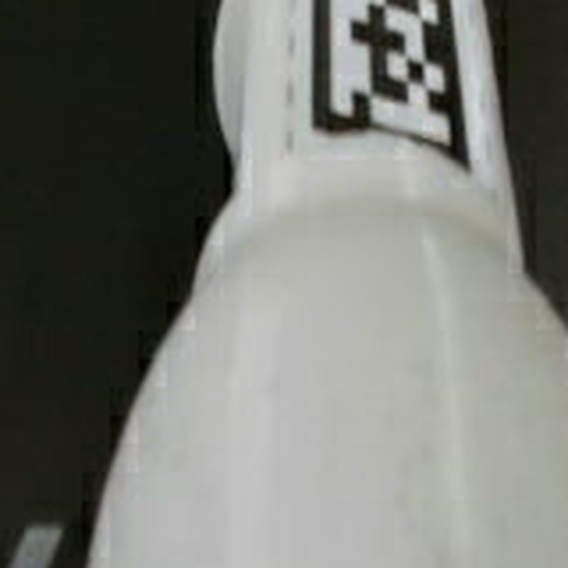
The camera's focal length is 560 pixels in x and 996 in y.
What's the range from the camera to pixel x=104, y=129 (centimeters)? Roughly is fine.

12

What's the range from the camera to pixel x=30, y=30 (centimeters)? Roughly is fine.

13

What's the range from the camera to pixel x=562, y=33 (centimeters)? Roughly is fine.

12

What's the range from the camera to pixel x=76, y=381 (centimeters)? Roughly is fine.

11

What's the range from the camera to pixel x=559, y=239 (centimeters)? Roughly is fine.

11

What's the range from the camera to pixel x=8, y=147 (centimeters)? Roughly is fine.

12

